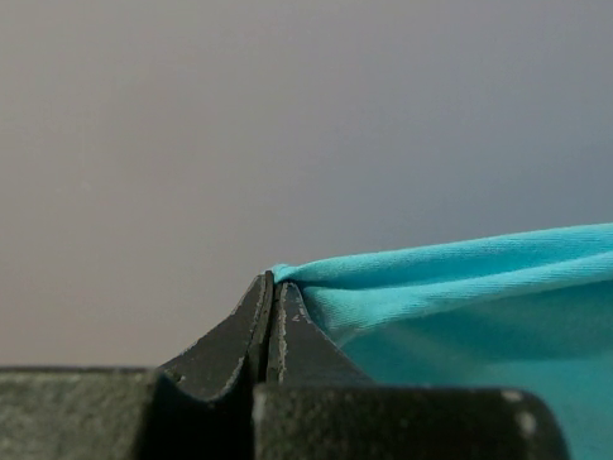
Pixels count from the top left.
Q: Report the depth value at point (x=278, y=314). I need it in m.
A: 0.11 meters
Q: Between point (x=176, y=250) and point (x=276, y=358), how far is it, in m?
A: 0.17 meters
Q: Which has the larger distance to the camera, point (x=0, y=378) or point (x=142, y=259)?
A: point (x=142, y=259)
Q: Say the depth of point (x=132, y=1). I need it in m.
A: 0.23 meters
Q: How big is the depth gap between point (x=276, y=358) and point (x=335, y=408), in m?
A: 0.06 meters
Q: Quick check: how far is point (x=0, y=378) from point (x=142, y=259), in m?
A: 0.22 meters
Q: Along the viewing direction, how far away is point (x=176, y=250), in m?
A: 0.24 meters
